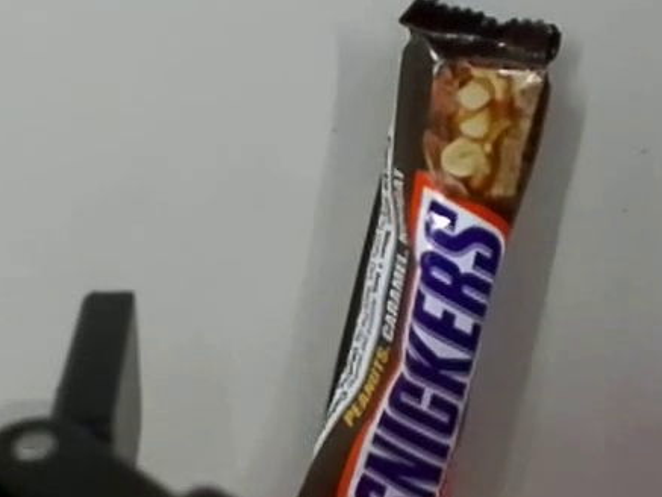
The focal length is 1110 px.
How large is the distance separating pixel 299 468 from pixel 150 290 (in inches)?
2.27

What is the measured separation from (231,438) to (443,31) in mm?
108

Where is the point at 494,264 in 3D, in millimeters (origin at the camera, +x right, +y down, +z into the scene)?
(33, 3, 229)

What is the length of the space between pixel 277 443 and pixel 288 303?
0.117 feet

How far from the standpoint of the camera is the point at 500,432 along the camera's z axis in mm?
273

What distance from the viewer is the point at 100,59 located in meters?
0.235

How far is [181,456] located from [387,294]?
0.067 meters

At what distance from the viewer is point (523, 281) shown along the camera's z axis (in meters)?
0.262

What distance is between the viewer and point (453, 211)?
0.226m

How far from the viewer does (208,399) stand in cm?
26.2

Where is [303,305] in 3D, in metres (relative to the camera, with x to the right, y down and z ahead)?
(-0.007, 0.013, 0.257)

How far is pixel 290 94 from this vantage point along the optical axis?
0.242 m

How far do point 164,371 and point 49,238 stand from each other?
0.042 m

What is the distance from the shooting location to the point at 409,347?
9.13 inches

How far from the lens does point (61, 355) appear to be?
25.4 cm

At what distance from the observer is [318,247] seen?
0.253 meters

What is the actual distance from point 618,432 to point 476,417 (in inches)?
1.37

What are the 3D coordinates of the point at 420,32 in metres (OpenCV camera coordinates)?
(0.018, -0.044, 0.227)
